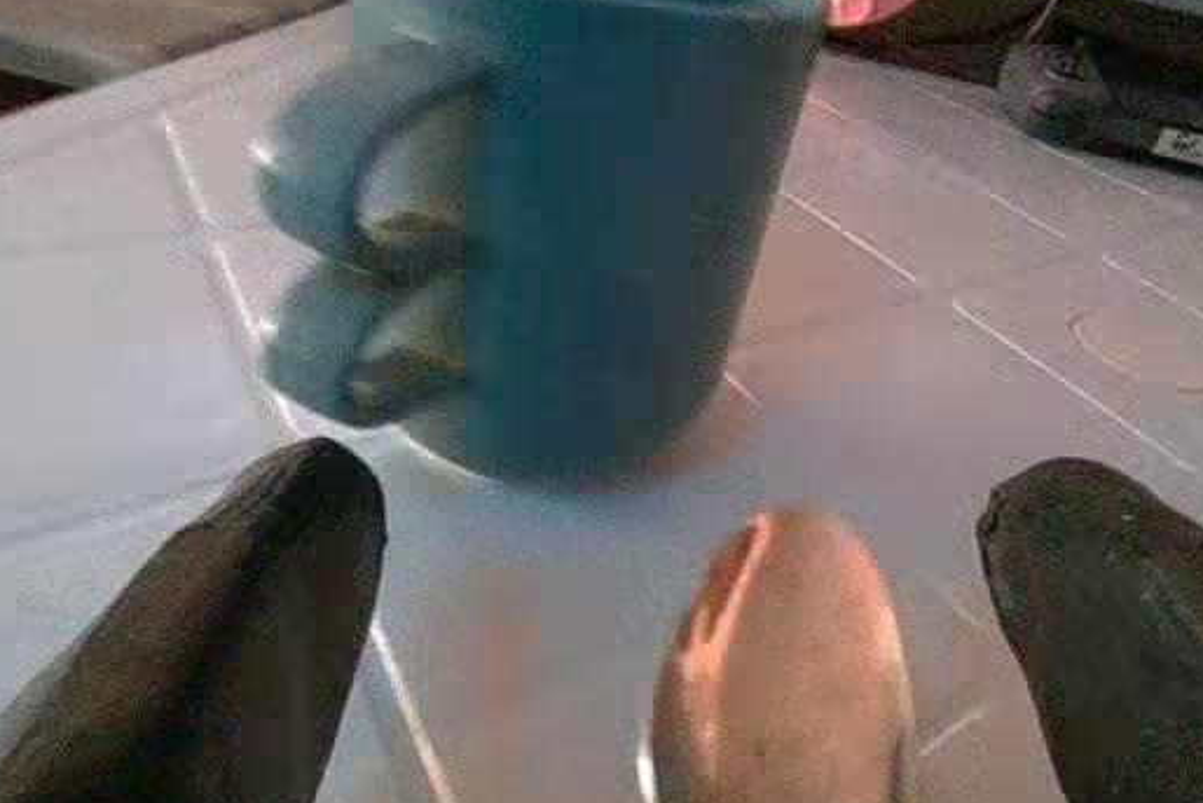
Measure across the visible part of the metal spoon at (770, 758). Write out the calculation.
Real size ≈ 3.6 cm
Opposite edges: (647, 738), (906, 781)
Apparent size = √((906 − 647)² + (781 − 738)²) = 263 px
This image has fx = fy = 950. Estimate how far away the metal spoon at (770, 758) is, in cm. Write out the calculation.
Distance from the camera = focal length × real size / apparent size = 950 × 3.6 / 263 = 13.0 cm
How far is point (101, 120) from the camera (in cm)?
28.6
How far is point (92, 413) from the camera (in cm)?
17.8
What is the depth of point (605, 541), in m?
0.173
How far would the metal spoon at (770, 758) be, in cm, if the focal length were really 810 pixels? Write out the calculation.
Distance from the camera = focal length × real size / apparent size = 810 × 3.6 / 263 = 11.1 cm
